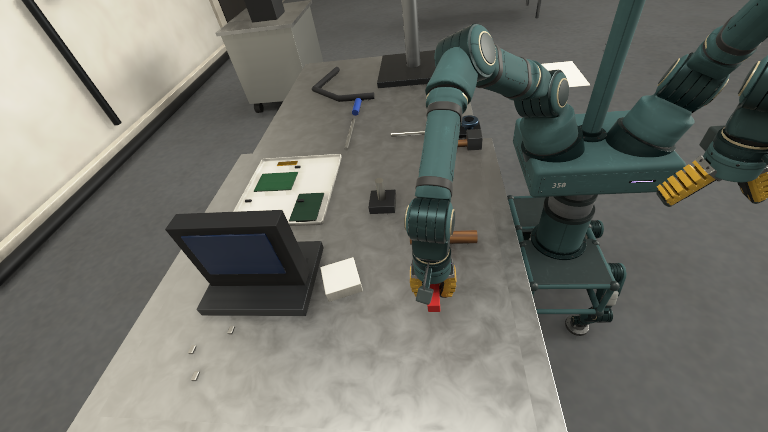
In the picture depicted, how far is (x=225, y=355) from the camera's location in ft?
2.655

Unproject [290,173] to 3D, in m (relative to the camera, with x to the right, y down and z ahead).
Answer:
(-0.342, -0.155, 1.279)

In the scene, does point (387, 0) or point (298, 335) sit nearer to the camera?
point (298, 335)

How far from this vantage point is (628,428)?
1315 mm

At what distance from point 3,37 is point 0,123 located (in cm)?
62.1

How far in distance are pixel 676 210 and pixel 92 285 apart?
3548 millimetres

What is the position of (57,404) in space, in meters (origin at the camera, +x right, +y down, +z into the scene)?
(-1.553, 0.897, 1.663)

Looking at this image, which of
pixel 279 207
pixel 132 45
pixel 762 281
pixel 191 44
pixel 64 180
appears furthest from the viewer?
pixel 191 44

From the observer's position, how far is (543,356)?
2.357ft

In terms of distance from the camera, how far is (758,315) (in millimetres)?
1547

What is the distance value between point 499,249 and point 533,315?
198 mm

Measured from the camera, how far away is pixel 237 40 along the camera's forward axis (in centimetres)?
309.3

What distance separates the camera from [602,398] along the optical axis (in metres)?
1.395

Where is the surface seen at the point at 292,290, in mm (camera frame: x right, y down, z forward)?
(-230, 187, 880)

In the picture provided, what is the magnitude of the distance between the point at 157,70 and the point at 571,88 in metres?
4.293

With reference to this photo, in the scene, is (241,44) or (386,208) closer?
(386,208)

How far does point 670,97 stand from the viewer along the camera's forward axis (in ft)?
2.901

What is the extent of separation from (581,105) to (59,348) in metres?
3.937

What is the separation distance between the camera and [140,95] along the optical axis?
3.635m

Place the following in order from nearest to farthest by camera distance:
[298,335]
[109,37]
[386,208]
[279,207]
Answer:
[298,335], [386,208], [279,207], [109,37]

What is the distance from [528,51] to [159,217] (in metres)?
3.953

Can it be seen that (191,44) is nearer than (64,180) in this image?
No

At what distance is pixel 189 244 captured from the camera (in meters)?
0.790
